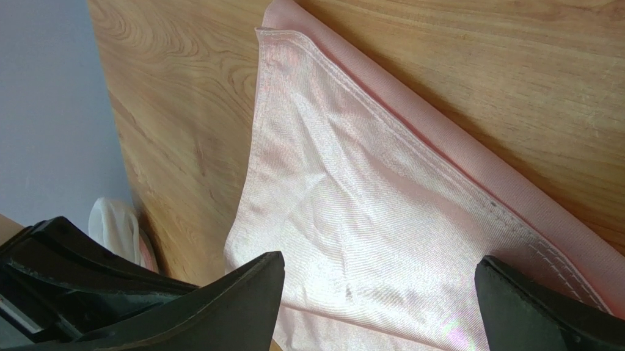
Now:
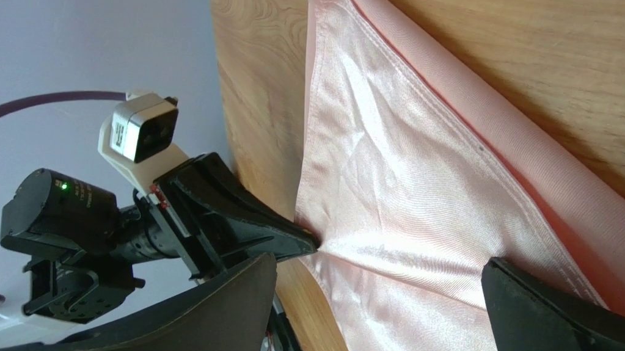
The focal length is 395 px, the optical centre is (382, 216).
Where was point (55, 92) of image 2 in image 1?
out of view
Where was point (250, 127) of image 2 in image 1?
[167, 171]
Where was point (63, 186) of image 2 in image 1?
out of view
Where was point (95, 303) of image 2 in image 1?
out of view
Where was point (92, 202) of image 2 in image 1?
out of view
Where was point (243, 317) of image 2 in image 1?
on the gripper
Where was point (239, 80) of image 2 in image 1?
[146, 119]
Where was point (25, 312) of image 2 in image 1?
out of view
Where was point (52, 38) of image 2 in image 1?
out of view
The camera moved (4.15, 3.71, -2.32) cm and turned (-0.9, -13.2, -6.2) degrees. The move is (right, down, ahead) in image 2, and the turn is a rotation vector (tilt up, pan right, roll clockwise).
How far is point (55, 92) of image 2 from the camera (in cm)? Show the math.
Match in image 1: out of view, so can't triangulate
Depth by eye ≈ 61.2 cm
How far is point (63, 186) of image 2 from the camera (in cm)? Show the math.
Match in image 1: out of view, so can't triangulate
Depth by eye ≈ 30.3 cm
